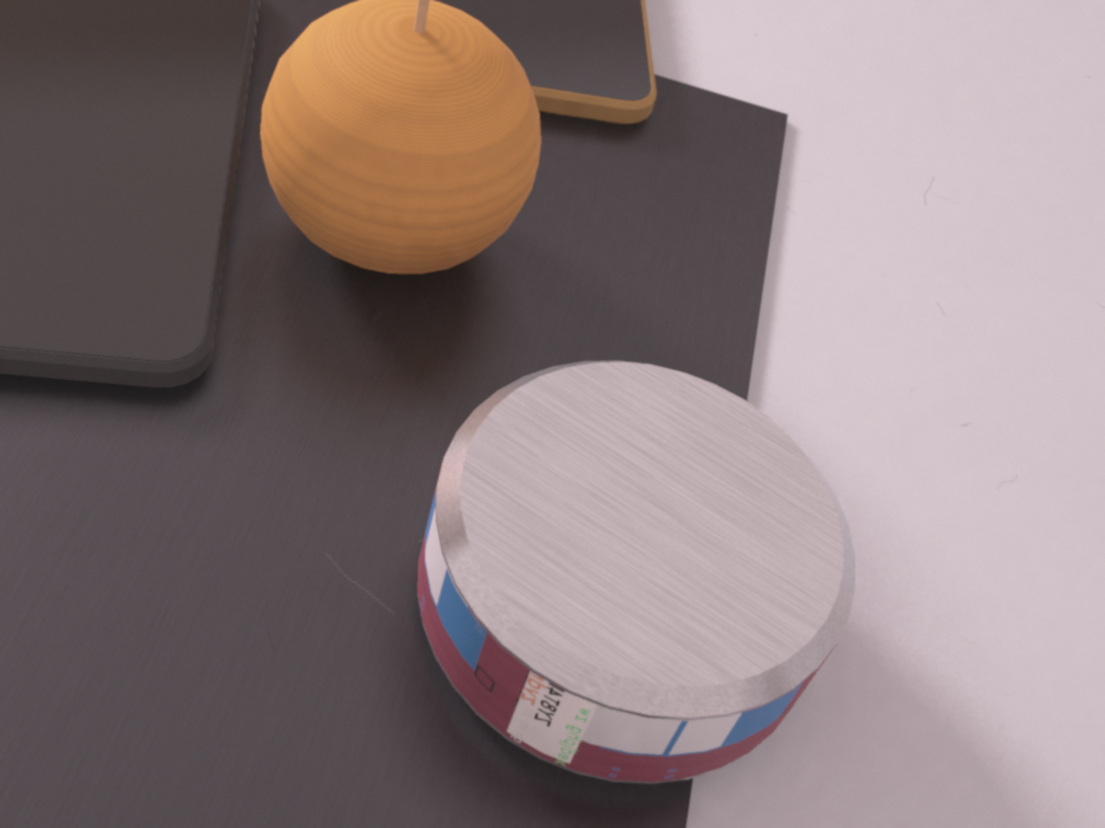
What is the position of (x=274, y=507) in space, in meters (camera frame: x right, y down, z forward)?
(-0.059, 0.020, 0.294)

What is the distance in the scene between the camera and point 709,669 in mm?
248

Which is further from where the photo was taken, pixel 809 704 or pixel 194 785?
pixel 809 704

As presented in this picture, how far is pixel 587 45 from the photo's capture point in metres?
0.412

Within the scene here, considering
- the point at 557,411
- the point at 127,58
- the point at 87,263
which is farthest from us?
the point at 127,58

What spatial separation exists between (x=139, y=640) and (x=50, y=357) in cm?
7.0

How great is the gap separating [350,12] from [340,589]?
0.430 feet

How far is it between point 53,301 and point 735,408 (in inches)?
5.97

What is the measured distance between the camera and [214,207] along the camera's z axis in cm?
33.6

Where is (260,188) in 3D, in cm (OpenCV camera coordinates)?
(-7.5, -5.8, 35.6)

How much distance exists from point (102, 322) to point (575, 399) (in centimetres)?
10.8

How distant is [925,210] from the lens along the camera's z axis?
41.2cm

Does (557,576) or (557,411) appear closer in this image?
(557,576)

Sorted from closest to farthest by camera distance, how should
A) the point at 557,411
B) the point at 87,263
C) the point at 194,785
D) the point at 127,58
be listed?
the point at 194,785 → the point at 557,411 → the point at 87,263 → the point at 127,58

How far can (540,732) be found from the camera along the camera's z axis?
0.846 ft

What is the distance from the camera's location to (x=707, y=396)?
0.958 feet

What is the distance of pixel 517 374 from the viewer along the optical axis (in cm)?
33.2

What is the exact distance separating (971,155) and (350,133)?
0.730ft

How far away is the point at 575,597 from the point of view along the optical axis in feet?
0.828

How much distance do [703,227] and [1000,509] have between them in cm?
11.0

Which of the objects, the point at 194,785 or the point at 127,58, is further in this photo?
the point at 127,58

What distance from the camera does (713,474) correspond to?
0.913 feet

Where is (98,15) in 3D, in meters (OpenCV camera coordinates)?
(-0.123, -0.108, 0.374)
